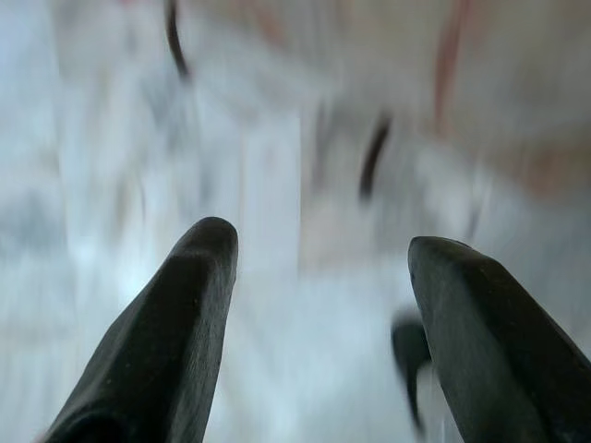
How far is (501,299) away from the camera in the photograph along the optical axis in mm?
65

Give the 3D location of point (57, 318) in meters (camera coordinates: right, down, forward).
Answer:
(-0.535, 0.222, 0.831)

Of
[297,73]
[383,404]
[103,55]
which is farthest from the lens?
[103,55]

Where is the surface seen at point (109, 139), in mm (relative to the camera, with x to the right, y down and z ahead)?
(-429, -181, 853)

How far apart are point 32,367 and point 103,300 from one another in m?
0.23

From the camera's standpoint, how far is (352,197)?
68.7 centimetres

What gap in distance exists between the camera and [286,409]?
2.190 feet

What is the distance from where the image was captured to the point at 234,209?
750 mm

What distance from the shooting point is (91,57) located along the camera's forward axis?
2.922ft

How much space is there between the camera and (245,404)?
2.247ft

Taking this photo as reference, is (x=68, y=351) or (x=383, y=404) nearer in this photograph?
(x=383, y=404)

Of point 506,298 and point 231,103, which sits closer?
point 506,298

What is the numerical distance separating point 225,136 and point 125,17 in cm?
41.0

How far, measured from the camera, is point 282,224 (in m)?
0.72

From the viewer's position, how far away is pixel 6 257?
88.2 cm

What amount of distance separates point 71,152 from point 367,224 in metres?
0.70

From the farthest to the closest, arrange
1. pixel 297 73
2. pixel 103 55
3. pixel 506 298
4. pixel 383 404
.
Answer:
pixel 103 55, pixel 297 73, pixel 383 404, pixel 506 298

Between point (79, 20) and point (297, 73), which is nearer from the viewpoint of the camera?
point (297, 73)

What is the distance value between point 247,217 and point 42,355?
0.57 m

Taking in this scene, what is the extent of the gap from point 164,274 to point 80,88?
1007 mm

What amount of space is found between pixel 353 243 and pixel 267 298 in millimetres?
190

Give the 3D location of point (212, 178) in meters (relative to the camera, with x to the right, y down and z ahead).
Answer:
(-0.176, -0.084, 0.776)

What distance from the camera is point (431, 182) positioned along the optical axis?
655 mm
